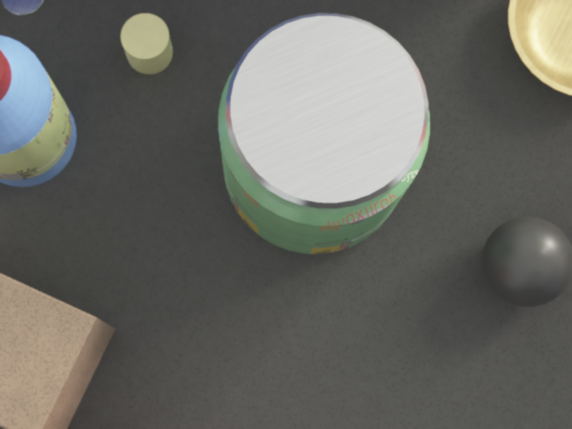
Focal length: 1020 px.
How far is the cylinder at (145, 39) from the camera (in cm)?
50.2
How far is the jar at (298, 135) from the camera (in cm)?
42.1
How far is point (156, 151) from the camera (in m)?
0.51
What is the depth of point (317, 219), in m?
0.42
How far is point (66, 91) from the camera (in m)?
0.51
